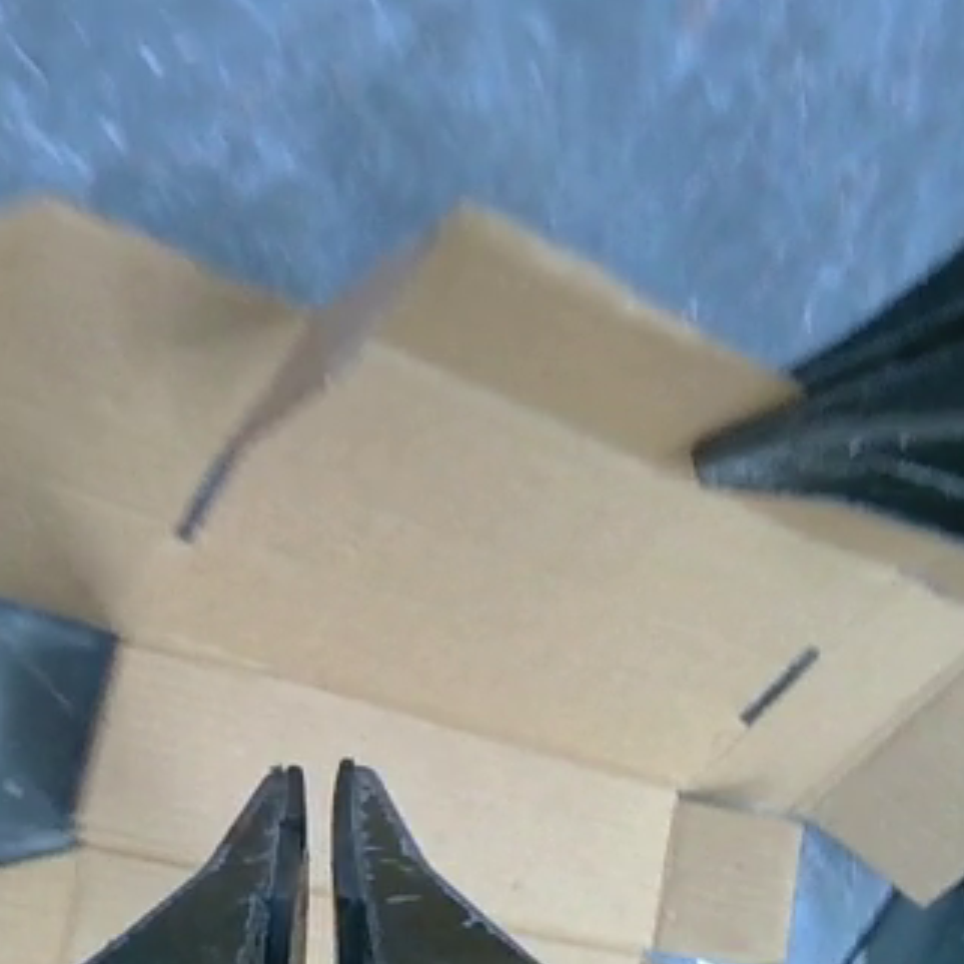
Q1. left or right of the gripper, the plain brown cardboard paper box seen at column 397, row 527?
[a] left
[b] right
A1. b

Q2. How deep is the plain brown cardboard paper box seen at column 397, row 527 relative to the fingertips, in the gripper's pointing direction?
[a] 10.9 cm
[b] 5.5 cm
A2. a

